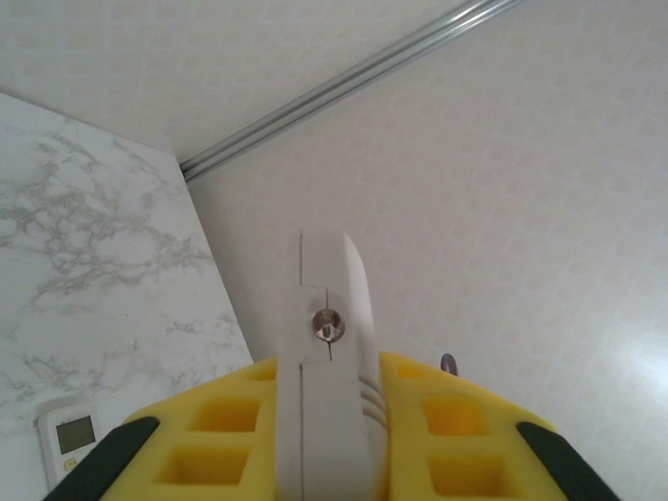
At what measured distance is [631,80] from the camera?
675 mm

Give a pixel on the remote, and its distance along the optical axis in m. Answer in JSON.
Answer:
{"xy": [75, 440], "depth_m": 0.394}

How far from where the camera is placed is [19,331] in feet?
1.32

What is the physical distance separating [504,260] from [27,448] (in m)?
0.69

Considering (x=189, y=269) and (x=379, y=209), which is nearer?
(x=189, y=269)

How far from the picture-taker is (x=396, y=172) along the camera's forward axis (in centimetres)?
77.3

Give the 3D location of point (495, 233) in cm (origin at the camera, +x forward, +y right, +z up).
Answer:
(71.9, 28.7, 2.7)

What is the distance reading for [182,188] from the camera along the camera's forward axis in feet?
2.65

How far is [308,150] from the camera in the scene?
0.83 m

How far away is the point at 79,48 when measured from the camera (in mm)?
491

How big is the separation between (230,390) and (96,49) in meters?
0.58

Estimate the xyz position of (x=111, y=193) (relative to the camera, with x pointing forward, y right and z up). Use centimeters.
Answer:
(61.0, -33.3, 8.3)

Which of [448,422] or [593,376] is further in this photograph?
[593,376]

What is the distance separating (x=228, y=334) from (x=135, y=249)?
230 millimetres

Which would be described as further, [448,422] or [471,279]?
[471,279]

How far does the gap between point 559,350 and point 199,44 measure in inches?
28.96

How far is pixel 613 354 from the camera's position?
2.168 ft

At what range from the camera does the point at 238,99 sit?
729mm
